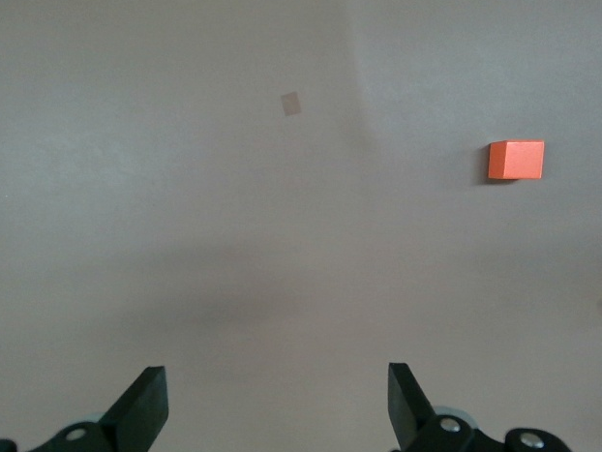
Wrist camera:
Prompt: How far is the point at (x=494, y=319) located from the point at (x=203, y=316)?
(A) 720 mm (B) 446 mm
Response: B

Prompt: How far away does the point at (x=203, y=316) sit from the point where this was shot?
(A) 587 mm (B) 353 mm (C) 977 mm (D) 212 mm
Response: A

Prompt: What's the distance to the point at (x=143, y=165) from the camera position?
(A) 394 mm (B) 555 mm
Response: B

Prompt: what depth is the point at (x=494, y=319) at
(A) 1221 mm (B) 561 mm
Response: B

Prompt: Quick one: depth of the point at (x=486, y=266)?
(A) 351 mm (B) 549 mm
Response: B

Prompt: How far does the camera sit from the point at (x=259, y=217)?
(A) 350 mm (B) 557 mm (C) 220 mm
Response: B

